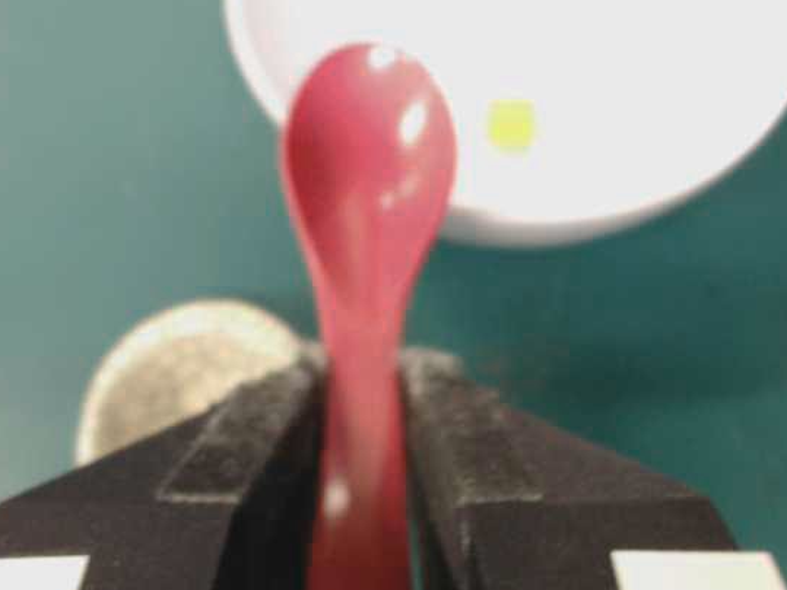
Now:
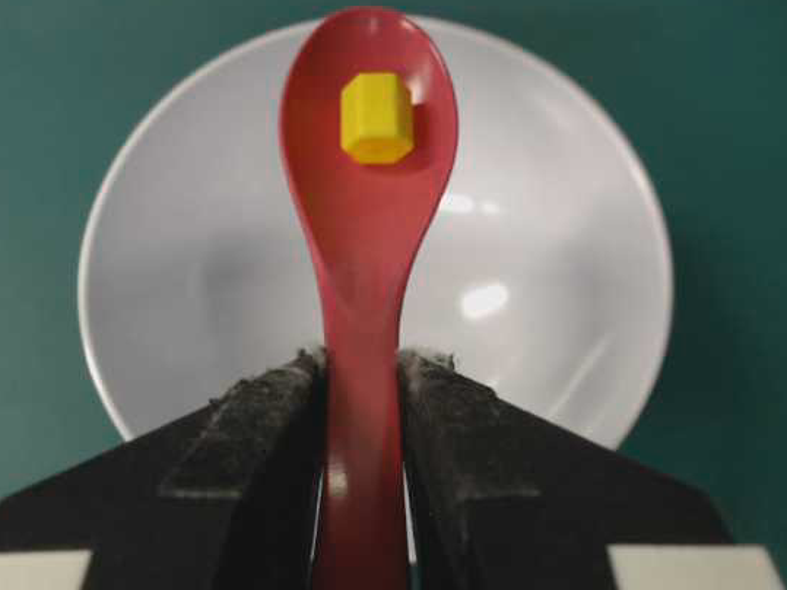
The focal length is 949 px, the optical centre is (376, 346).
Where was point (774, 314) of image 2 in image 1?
out of view
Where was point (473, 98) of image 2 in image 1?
out of view
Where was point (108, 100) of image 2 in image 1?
out of view
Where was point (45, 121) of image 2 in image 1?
out of view
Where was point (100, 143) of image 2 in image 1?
out of view
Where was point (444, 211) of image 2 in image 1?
out of view
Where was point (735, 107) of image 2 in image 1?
out of view
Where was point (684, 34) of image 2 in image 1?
out of view
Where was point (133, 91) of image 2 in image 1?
out of view
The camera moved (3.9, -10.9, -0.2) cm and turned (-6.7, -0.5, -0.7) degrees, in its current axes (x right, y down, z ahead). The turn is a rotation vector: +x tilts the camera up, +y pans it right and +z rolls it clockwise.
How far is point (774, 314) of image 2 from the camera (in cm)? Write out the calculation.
Match in image 1: out of view, so can't triangulate
Depth by eye ≈ 31.1 cm
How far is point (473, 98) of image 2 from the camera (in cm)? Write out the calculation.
Match in image 1: out of view, so can't triangulate
Depth by eye ≈ 28.4 cm
